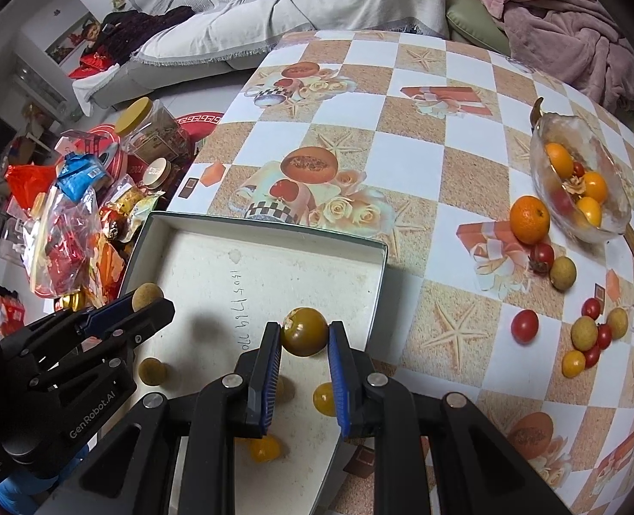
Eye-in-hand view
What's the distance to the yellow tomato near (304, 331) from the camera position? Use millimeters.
Maybe 111 mm.
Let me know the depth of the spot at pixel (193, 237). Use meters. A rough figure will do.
Close to 0.23 m.
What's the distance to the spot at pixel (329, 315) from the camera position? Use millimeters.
It's 178 mm away.
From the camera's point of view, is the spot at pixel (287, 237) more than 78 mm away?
yes
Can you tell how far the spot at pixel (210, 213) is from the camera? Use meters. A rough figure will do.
It's roughly 0.23 m from the lens.
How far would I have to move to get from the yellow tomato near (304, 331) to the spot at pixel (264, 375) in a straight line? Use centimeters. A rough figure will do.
4 cm
